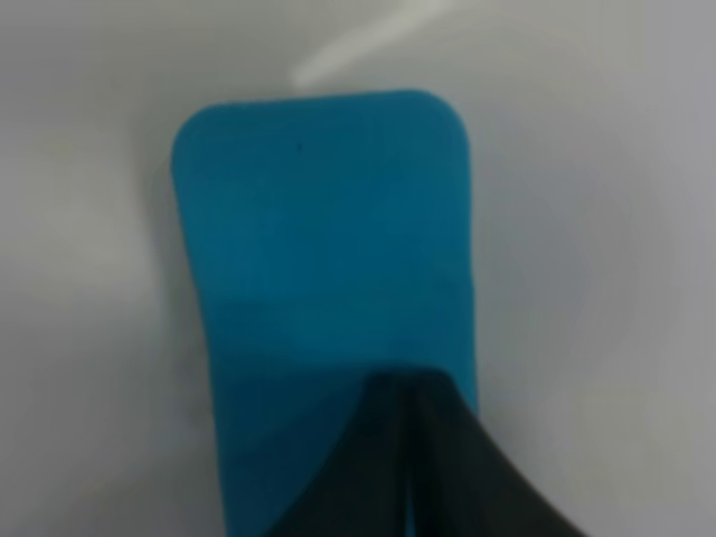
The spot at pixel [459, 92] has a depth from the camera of 111 millimeters.
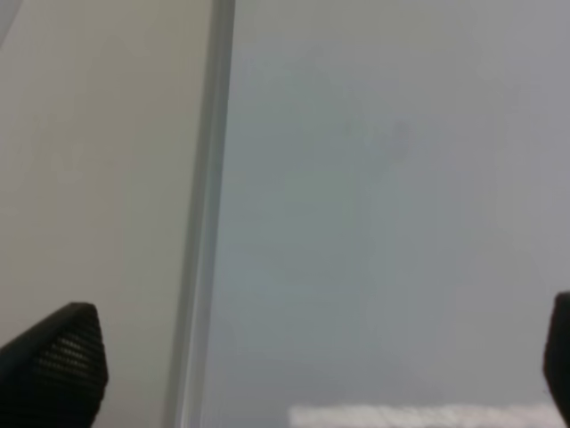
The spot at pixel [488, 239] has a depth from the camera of 380 millimeters.
